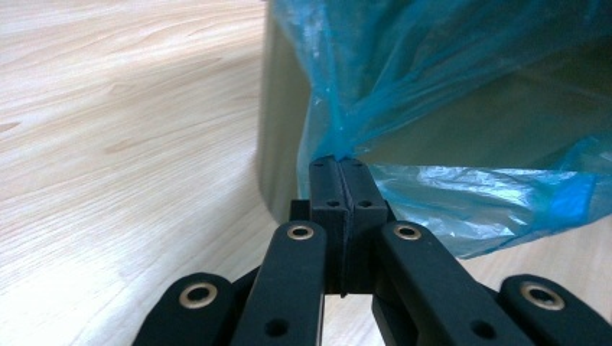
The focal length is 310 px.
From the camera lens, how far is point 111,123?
0.242 meters

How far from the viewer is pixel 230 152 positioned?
25.4cm

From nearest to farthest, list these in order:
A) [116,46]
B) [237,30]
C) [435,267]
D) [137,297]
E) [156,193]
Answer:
[435,267] < [137,297] < [156,193] < [116,46] < [237,30]

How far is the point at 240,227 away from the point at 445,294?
0.179 meters

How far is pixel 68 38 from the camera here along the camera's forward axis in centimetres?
28.6

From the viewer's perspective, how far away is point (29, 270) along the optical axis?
0.172 meters

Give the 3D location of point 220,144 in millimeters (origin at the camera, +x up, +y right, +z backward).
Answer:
(23, -70, -256)

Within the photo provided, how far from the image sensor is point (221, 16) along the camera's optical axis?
1.215 ft

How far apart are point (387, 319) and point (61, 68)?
0.319 metres

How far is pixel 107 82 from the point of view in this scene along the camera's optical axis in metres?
0.265

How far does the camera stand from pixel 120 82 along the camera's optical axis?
0.882 ft

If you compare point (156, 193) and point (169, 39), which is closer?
point (156, 193)

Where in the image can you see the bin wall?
(279, 136)

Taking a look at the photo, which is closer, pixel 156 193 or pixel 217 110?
pixel 156 193

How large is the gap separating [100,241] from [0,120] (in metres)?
0.124

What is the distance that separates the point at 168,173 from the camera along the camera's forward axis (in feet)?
0.749

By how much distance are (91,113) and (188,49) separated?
11.9 centimetres

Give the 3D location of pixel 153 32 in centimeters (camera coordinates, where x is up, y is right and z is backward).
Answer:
(14.6, -15.7, -32.1)
